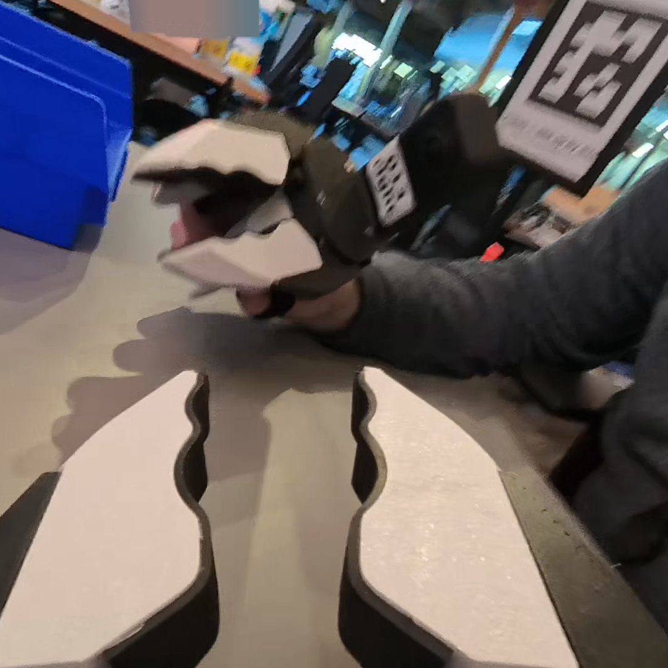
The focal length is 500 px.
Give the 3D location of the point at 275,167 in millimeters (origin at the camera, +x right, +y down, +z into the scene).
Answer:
(-32, -81, 272)

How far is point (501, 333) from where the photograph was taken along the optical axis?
0.480 meters

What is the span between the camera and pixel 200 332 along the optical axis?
1.113ft

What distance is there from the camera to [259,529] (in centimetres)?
21.4

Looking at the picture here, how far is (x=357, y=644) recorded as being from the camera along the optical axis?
6.8cm

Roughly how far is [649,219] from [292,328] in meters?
0.284

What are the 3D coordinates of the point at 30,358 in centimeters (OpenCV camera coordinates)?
(-15.4, 1.4, 23.9)

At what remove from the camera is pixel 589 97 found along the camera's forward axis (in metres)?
0.891

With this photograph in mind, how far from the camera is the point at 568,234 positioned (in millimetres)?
497

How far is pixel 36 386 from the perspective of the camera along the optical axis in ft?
0.735

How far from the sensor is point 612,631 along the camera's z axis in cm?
6.4

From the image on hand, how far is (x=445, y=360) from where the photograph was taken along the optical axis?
46.8cm

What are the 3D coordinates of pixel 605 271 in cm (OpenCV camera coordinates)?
(21.9, -4.4, 45.6)
